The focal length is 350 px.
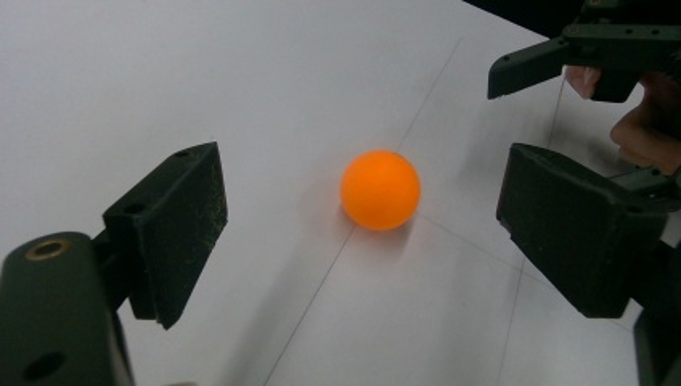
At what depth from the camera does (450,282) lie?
0.593 feet

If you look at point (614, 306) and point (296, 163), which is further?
point (296, 163)

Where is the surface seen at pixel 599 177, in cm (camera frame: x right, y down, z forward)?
(5.8, -0.3, 7.7)

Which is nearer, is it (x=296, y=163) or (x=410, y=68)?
(x=296, y=163)

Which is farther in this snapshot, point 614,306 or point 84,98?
point 84,98

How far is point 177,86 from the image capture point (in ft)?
0.703

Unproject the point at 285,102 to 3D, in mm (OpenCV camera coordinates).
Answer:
(-36, -59, 224)

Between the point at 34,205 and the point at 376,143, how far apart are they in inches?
7.06

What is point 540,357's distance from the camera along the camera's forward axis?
168 millimetres

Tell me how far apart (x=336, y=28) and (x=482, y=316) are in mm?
232

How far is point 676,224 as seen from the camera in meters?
0.230

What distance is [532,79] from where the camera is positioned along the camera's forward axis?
0.646 ft

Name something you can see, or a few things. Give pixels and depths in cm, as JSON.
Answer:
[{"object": "ball", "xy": [381, 190], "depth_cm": 15.9}]

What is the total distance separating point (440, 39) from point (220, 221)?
10.64 inches

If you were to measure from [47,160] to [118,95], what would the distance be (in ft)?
0.172

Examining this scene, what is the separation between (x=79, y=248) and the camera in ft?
0.209

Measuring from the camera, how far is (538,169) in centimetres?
8.5

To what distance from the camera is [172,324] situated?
0.076 m
